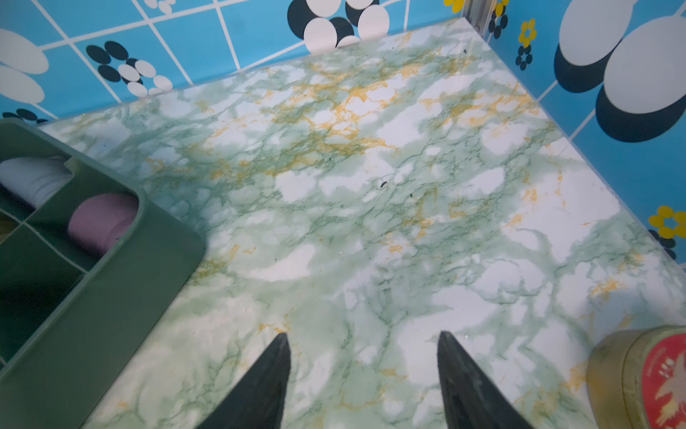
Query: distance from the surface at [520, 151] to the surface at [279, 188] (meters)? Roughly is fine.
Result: Roughly 0.27 meters in a straight line.
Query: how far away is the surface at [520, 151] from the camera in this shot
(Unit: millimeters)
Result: Somewhere near 265 millimeters.
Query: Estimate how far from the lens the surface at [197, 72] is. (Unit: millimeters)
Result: Roughly 397 millimeters from the viewpoint.
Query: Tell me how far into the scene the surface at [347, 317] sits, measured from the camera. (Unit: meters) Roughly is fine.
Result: 0.21 meters, roughly.
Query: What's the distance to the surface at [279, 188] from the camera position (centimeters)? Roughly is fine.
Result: The surface at [279, 188] sits about 27 centimeters away.
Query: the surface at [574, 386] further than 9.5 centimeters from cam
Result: Yes
